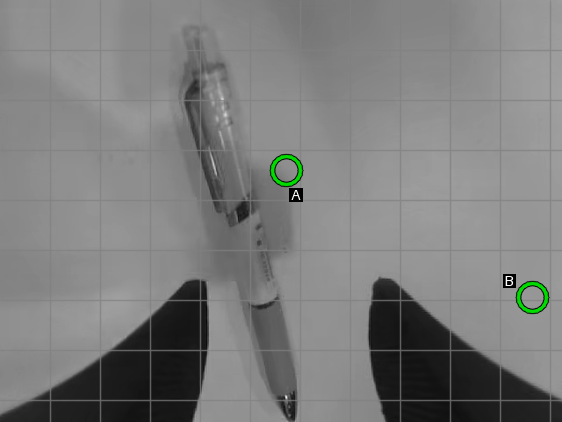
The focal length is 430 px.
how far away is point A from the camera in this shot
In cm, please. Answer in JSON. {"result_cm": 15.2}
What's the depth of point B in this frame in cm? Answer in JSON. {"result_cm": 17.8}
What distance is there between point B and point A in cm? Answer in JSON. {"result_cm": 11.6}
